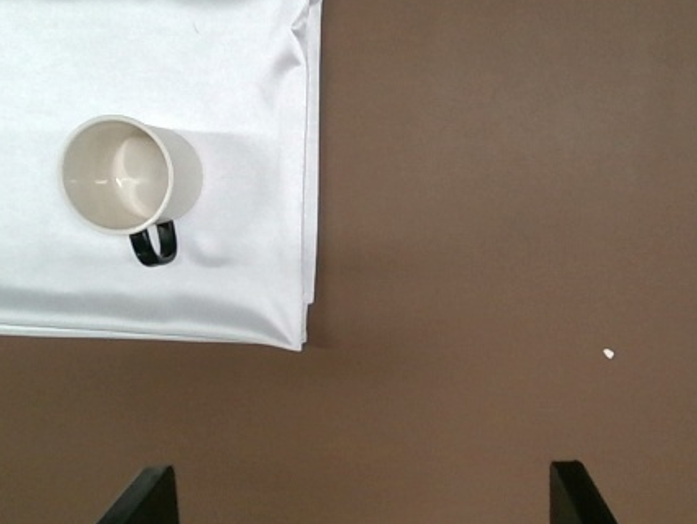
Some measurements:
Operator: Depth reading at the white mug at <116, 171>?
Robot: Estimated at 59.9 centimetres.
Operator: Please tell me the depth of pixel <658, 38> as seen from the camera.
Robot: The depth is 53.4 centimetres.
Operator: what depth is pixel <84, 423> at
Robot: Pixel <84, 423> sits about 64.1 centimetres away.
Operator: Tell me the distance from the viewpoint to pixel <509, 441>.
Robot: Roughly 59.5 centimetres.
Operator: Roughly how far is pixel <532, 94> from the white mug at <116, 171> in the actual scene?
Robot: Best guess: 38.6 centimetres.
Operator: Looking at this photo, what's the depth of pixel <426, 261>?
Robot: 58.3 centimetres or so.
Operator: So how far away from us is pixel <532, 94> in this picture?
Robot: It's 55.3 centimetres away.
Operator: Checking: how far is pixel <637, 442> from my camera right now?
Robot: Approximately 58.1 centimetres.
